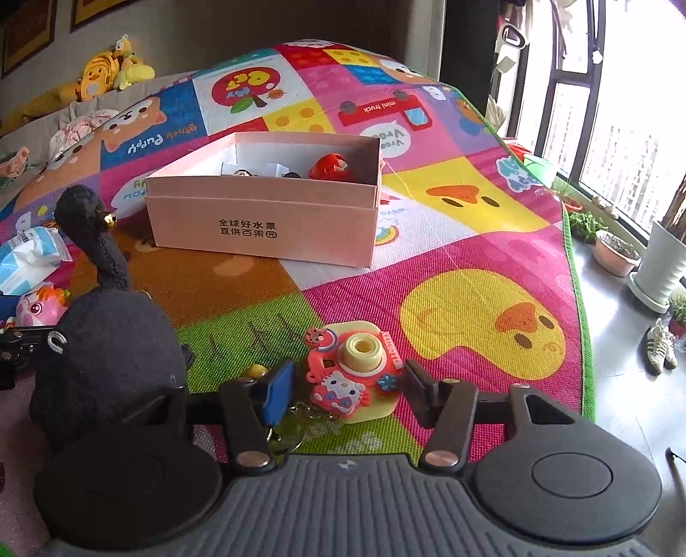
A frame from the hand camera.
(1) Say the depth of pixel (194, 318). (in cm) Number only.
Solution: 19.5
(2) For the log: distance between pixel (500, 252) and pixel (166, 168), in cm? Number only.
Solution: 32.3
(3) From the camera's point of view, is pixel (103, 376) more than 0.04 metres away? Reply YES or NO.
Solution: YES
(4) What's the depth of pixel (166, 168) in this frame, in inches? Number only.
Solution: 9.6
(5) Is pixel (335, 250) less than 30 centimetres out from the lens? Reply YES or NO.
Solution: YES
